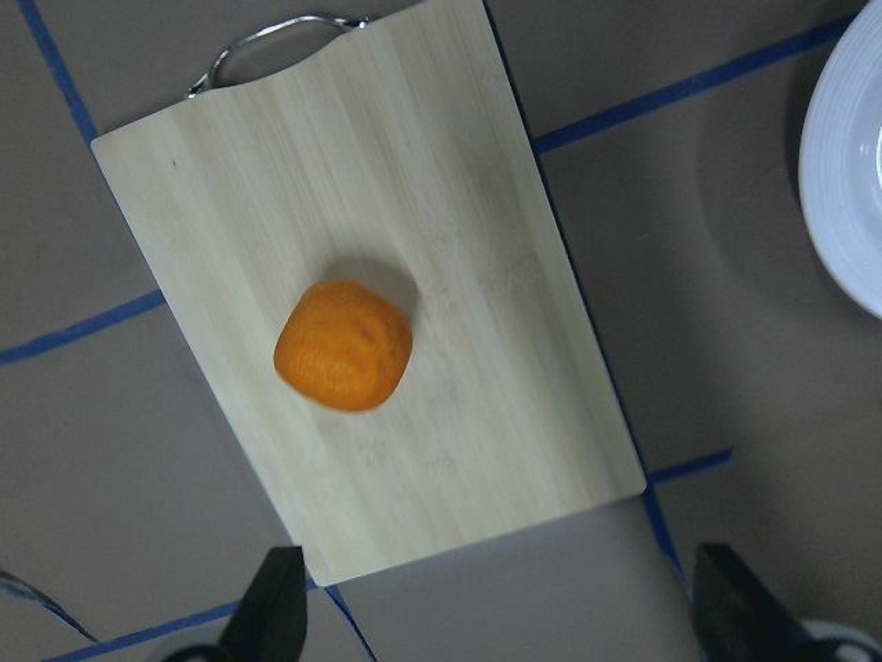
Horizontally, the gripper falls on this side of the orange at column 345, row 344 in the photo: right
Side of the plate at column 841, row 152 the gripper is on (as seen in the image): left
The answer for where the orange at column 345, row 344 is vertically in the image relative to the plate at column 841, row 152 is down.
